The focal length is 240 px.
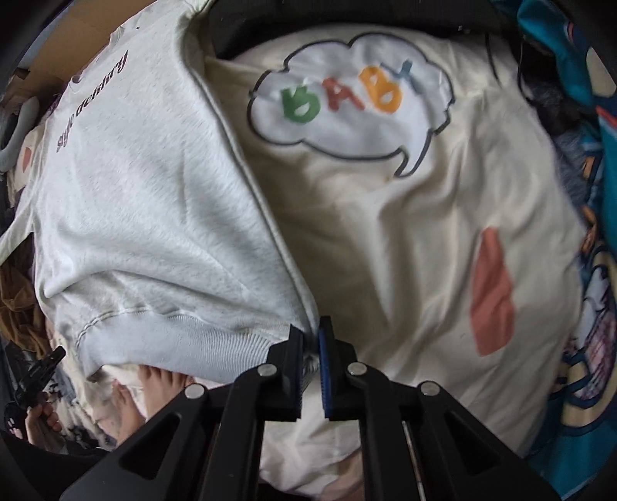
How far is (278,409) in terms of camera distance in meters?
0.062

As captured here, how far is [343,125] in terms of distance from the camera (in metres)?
0.129

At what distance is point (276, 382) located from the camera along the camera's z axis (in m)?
0.070
